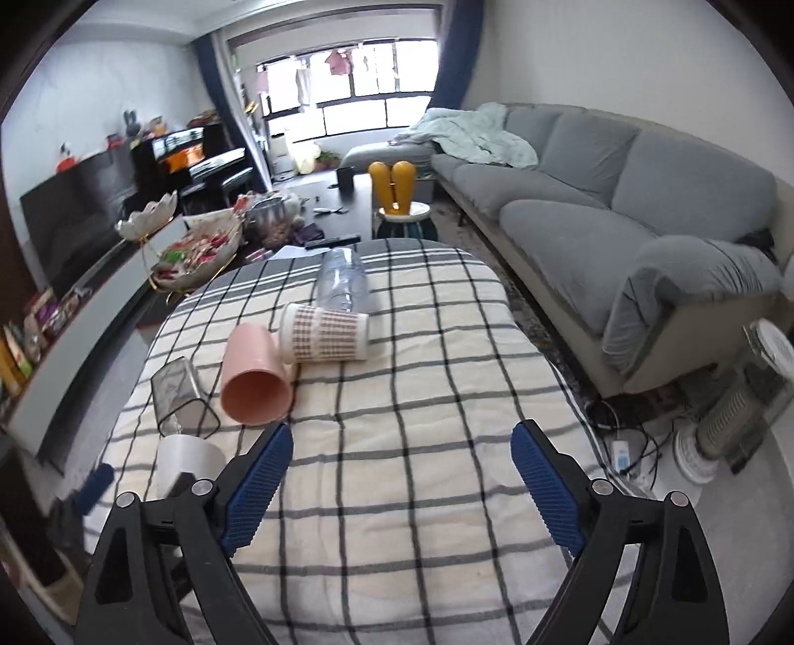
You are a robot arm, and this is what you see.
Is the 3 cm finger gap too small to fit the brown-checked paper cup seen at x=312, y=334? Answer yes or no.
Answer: yes
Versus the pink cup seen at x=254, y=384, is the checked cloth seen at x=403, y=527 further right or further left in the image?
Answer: right
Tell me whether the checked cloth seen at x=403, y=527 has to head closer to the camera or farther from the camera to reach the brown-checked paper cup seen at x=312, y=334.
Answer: farther
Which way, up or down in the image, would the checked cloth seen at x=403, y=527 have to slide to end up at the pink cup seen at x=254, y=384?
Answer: up
